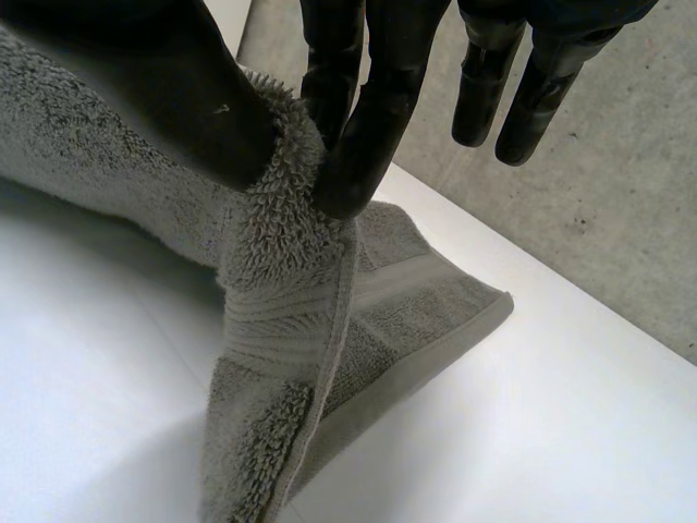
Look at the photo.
Checking: how far is the spot at column 587, row 343 from my camera right now? Use centimetres. Number only.
Answer: 46
i need the depth for the spot at column 657, row 385
Use centimetres. Number only.
Answer: 44
Check which of the spot at column 647, row 464 and the spot at column 597, row 197 is farther from the camera.
Answer: spot at column 597, row 197
Depth of the spot at column 547, row 388 from the viewer? Use centimetres. Number only.
Answer: 36
